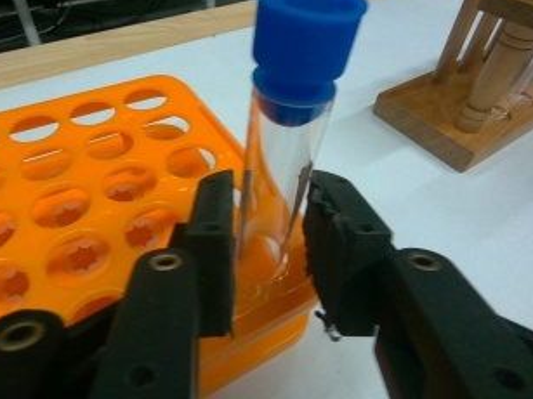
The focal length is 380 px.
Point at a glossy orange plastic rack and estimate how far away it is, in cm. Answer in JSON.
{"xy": [25, 196], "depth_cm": 12.1}
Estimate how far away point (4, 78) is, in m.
0.293
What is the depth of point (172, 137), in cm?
15.2
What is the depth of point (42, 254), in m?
0.107
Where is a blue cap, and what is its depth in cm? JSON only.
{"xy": [308, 13], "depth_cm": 4.6}
